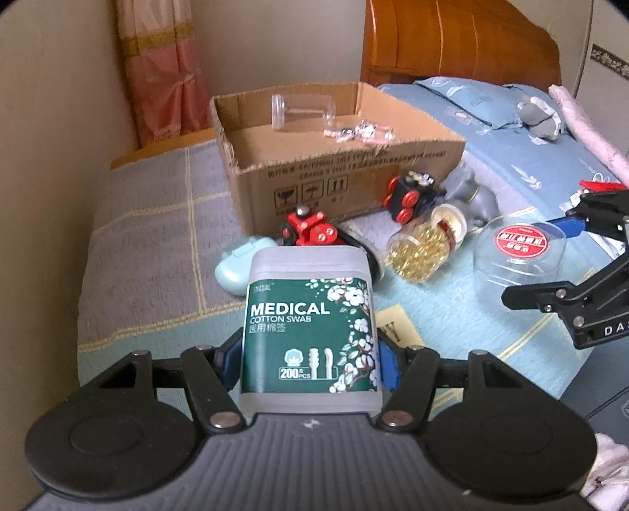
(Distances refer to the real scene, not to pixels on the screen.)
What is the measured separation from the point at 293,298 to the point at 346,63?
52.43 inches

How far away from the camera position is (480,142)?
0.709 m

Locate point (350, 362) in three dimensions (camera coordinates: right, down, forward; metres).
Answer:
(0.015, 0.038, 0.107)

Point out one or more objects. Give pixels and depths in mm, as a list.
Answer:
- open cardboard box (346,173): 242 mm
- wooden headboard (452,43): 949 mm
- green-labelled cotton swab box (310,334): 113 mm

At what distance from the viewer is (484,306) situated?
22.3 cm

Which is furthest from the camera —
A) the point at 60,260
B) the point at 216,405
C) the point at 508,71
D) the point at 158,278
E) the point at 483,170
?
the point at 508,71

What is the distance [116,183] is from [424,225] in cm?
38.6

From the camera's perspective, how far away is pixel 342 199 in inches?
10.38

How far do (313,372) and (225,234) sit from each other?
0.198 metres

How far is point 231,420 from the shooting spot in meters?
0.059

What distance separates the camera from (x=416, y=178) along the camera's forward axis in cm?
25.5

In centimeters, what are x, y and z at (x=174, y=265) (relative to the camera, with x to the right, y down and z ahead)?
(-12.3, 0.1, 24.3)

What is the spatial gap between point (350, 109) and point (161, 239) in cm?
37.0

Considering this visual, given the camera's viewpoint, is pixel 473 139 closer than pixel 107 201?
No

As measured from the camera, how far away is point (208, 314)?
215 mm

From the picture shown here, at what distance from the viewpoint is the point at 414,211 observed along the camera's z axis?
0.875 ft

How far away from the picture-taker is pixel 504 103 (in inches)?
33.78

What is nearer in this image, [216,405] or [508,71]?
[216,405]
